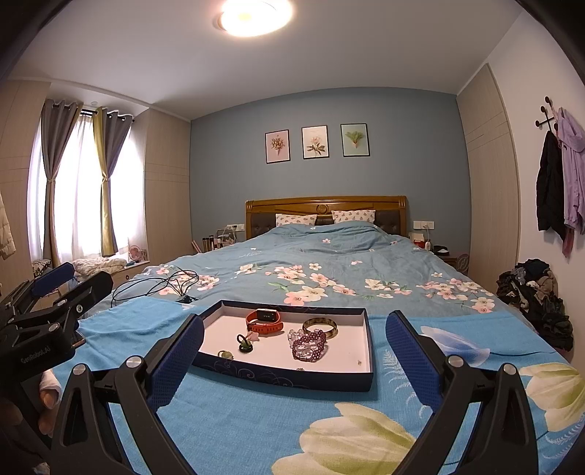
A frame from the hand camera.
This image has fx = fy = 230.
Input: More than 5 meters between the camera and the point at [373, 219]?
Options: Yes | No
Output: No
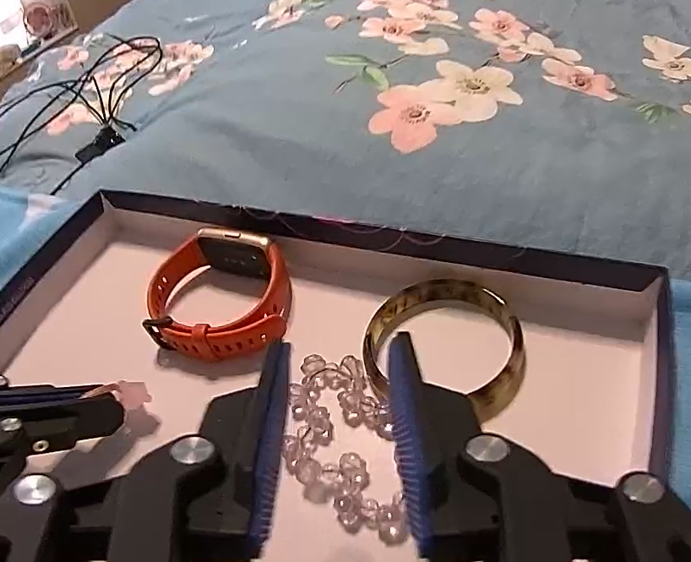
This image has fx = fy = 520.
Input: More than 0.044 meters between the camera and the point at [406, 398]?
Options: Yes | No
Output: Yes
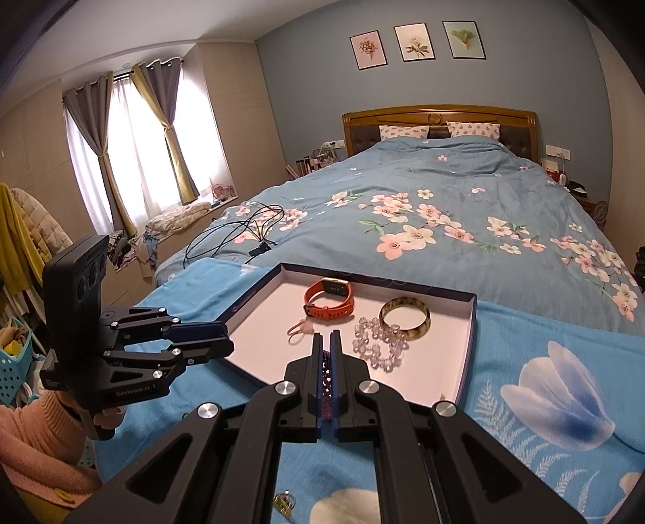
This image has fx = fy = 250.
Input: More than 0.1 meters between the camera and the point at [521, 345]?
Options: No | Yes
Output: Yes
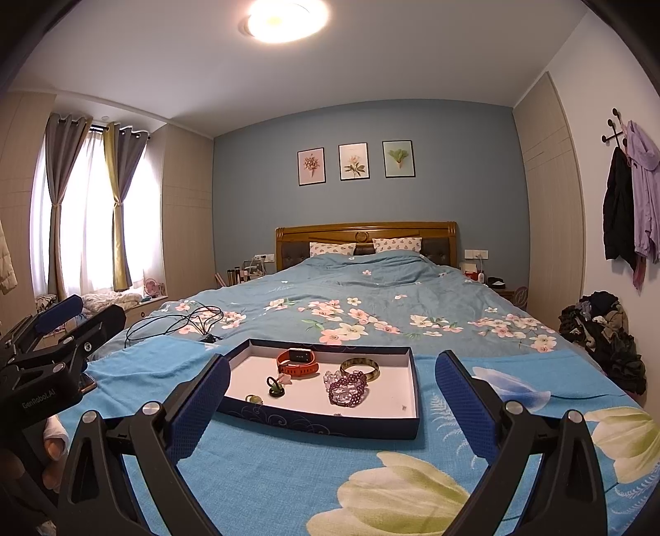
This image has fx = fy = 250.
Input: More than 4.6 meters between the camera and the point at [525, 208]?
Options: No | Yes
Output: No
